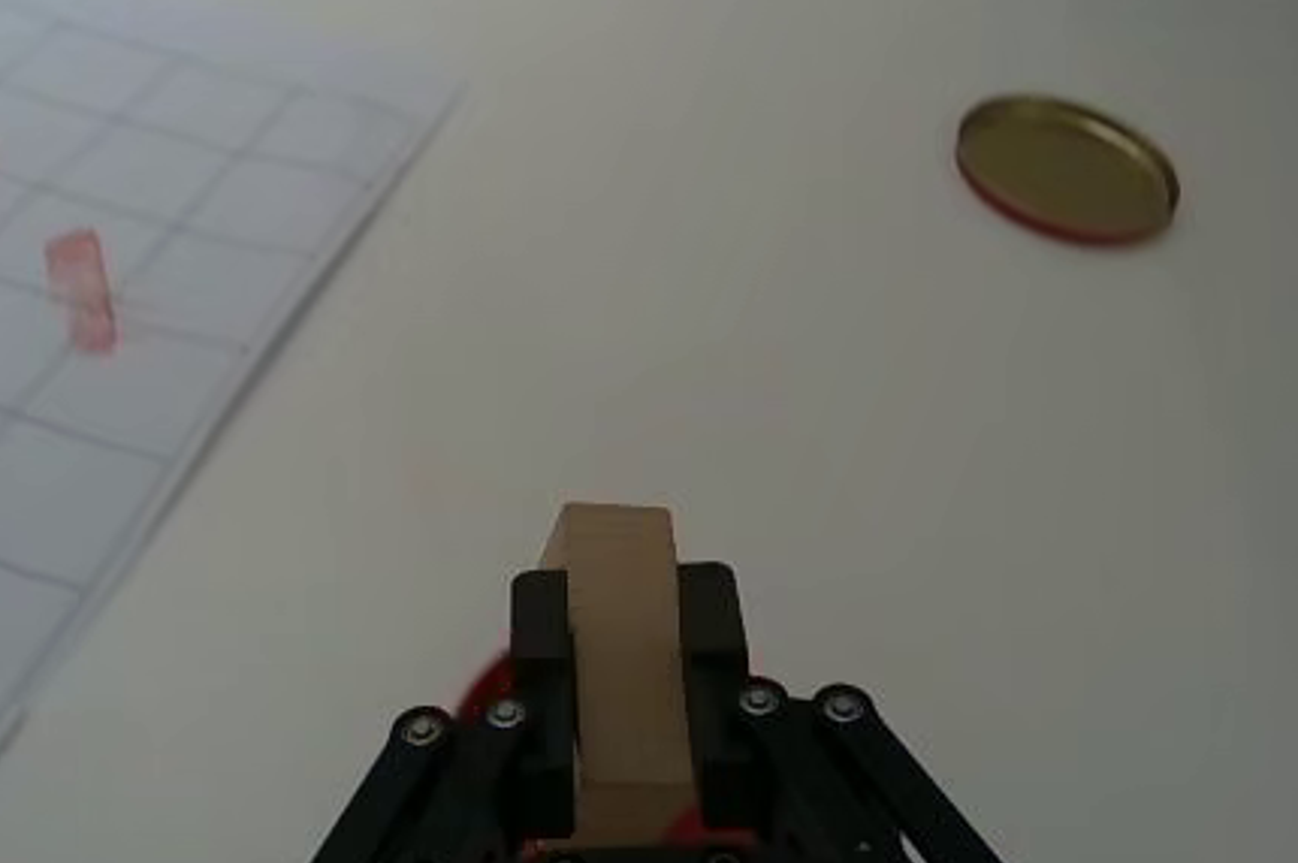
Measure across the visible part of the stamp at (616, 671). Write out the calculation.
Real span: about 1.4 cm
Opposite edges: (578, 675), (683, 666)
Span in the image = sqrt((683 - 578)^2 + (675 - 666)^2) = 105 px
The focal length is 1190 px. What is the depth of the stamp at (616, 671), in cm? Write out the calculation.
Depth = focal length * real span / span in the image = 1190 * 1.4 / 105 = 15.9 cm
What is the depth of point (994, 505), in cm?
26.7
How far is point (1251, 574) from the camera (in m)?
0.260
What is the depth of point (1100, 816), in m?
0.218
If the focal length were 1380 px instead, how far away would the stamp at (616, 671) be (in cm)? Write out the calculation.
Depth = focal length * real span / span in the image = 1380 * 1.4 / 105 = 18.4 cm
